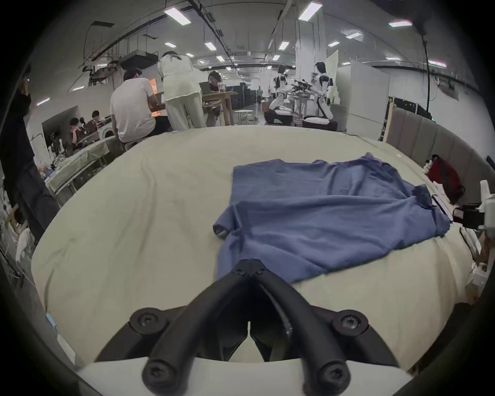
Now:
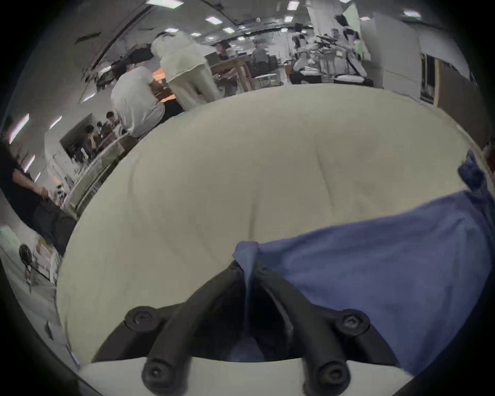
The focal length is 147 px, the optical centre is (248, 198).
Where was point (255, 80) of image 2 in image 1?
[234, 113]
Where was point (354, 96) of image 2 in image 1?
[306, 137]
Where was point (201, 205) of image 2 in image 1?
[217, 180]
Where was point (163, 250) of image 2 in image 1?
[196, 196]
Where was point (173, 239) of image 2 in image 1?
[203, 191]
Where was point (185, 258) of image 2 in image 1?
[212, 197]
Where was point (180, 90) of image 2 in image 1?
[174, 110]
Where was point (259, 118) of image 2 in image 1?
[242, 147]
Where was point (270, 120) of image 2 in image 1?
[249, 148]
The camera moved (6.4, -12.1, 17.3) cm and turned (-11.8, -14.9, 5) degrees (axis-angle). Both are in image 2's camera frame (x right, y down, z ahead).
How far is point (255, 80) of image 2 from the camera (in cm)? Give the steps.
Match in image 1: (234, 113)
Lens distortion: too large to triangulate
Depth: about 161.5 cm
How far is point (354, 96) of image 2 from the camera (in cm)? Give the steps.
Match in image 1: (306, 137)
Lens distortion: too large to triangulate
Depth: about 31.7 cm
